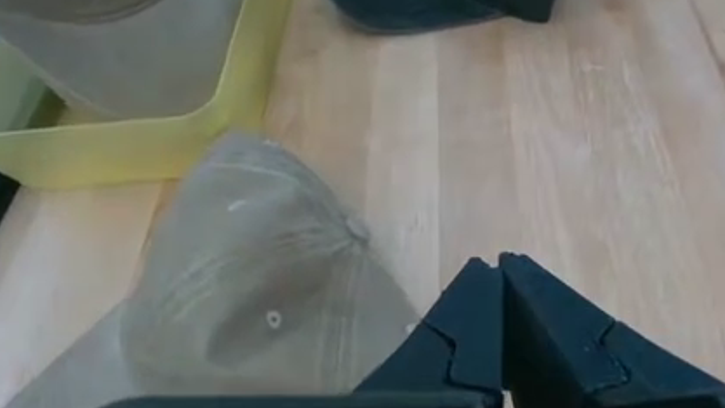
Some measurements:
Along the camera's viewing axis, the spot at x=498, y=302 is 8.2 centimeters out.
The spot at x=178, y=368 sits 24.8 centimeters from the camera.
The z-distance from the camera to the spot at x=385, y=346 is 24.8 centimeters.
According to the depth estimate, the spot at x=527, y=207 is 32.2 centimeters from the camera.
